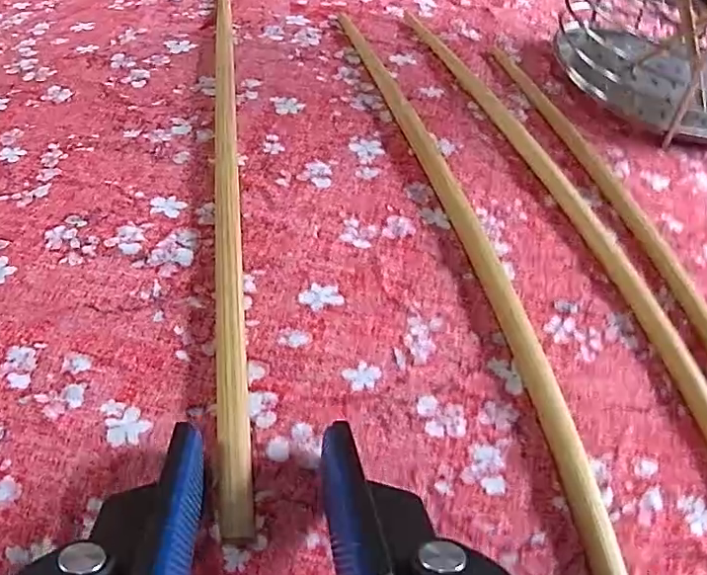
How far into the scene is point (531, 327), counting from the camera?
around 147 millimetres

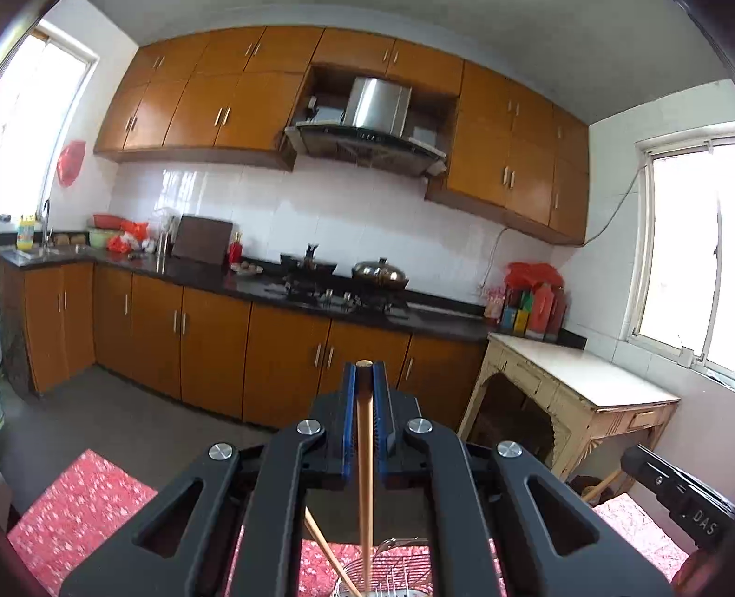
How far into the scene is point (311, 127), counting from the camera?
around 1198 millimetres

